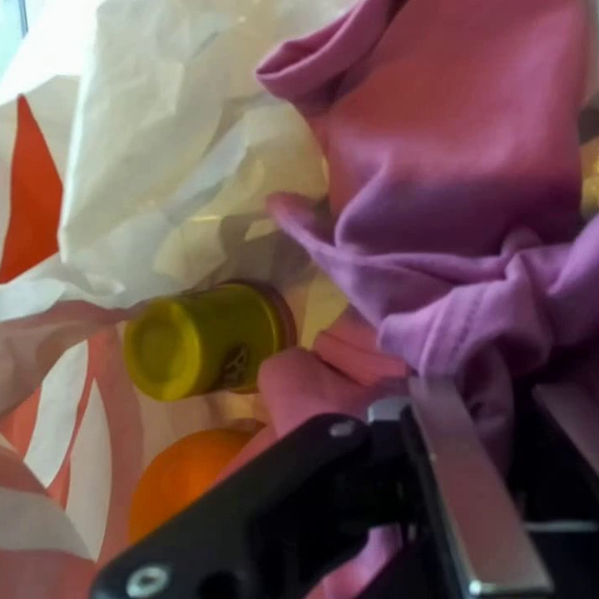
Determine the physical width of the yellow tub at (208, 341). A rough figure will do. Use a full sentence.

From the image, the width of the yellow tub at (208, 341) is estimated at 4 cm.

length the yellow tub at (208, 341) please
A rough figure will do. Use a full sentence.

A ruler laid along the yellow tub at (208, 341) would read about 7 cm.

